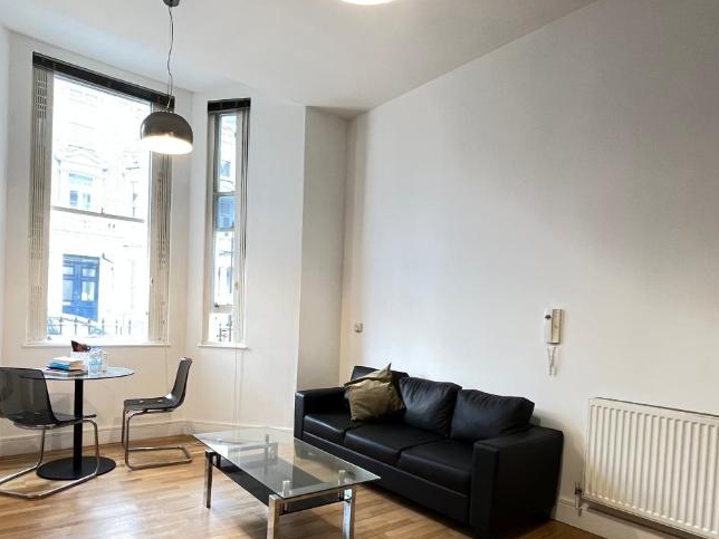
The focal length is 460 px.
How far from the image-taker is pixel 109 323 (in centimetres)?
441

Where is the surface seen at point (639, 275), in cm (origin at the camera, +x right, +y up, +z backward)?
(167, -7, -306)

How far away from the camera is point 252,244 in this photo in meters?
4.84

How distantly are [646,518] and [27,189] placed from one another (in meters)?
5.35

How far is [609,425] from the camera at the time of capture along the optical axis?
2.99 meters

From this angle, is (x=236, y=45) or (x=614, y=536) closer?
(x=614, y=536)

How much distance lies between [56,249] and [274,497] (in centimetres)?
345

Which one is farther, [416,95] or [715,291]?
[416,95]

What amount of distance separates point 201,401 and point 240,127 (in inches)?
118

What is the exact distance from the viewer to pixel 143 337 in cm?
459

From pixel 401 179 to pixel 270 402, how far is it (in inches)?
101

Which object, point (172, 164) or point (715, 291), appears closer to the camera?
point (715, 291)

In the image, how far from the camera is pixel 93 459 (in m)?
3.57

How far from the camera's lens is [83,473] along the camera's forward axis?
3.22m

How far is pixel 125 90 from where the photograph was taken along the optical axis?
4.72 meters

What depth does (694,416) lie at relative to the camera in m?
2.69

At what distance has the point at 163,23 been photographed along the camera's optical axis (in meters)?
3.45

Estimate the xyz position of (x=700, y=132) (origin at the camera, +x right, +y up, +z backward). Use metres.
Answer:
(1.86, 0.73, -2.96)

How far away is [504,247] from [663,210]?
39.1 inches

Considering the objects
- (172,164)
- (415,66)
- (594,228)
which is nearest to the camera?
(594,228)

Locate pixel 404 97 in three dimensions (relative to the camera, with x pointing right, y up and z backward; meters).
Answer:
(0.37, 1.57, -4.67)

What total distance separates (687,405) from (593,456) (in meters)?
0.60

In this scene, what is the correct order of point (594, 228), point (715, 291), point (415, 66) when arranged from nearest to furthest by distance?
1. point (715, 291)
2. point (594, 228)
3. point (415, 66)
